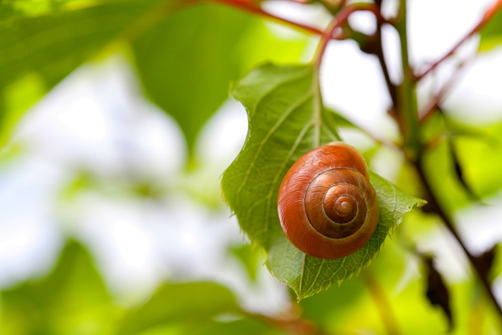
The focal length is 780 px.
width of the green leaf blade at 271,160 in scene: 0.030 m.
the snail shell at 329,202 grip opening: 0.020 m.
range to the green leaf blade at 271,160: 0.146 m.
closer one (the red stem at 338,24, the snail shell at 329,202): The snail shell.
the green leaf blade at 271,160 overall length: 0.043 m.
